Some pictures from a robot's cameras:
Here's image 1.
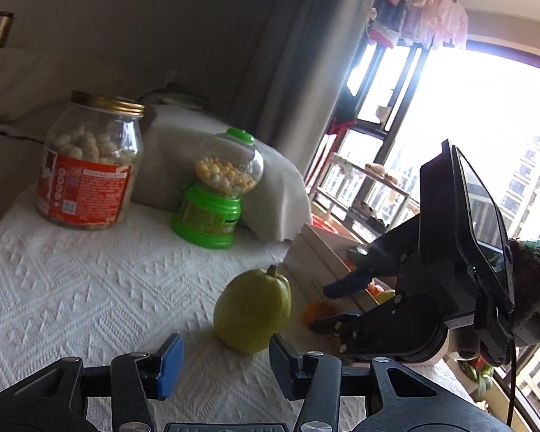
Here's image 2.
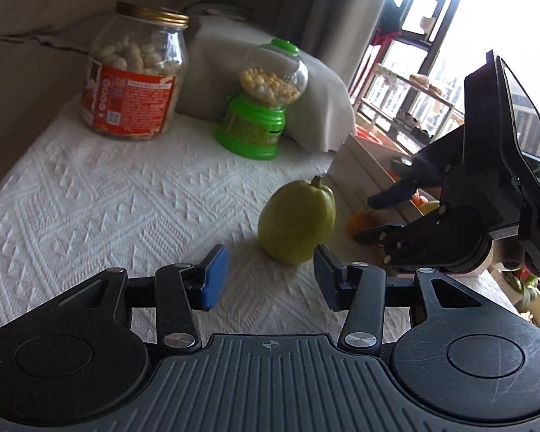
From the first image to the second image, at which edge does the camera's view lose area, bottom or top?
Top

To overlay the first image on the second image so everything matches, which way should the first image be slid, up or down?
Up

